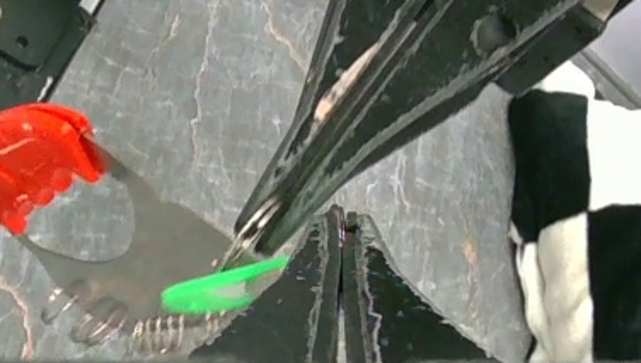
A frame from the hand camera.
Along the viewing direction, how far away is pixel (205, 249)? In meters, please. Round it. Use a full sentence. From where the picture was taken, pixel (205, 249) is about 0.18 meters away.
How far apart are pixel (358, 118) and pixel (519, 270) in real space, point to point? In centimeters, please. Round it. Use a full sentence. The real-world distance between pixel (358, 118) and pixel (519, 270) is approximately 49 centimeters.
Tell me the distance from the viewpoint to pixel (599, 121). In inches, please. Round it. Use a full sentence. The estimated depth of pixel (599, 121) from the camera is 23 inches.
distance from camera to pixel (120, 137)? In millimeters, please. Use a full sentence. Seen from the camera, pixel (120, 137) lies at a depth of 428 millimeters.
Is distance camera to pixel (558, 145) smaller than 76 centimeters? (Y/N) Y
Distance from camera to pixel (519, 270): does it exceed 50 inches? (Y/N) N
